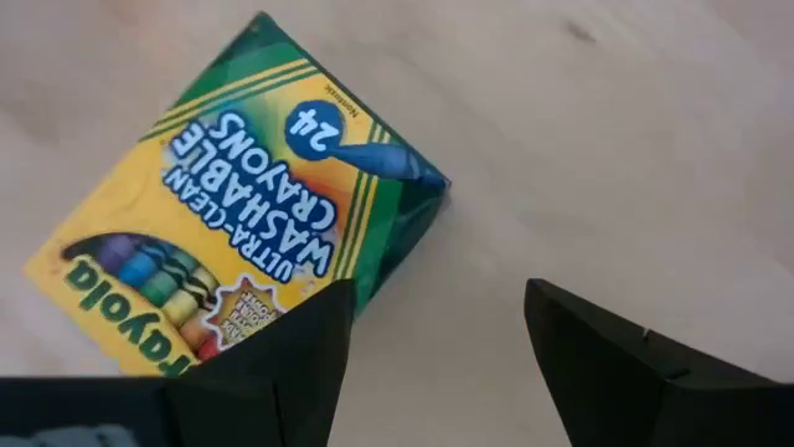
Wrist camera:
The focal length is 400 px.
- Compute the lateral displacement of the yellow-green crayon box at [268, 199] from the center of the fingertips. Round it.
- left by 5 cm
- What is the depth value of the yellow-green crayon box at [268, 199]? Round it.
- approximately 11 cm
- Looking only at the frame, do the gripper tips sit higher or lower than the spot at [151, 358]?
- higher
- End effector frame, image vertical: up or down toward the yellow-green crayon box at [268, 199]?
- up
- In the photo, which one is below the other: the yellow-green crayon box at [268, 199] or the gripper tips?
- the gripper tips
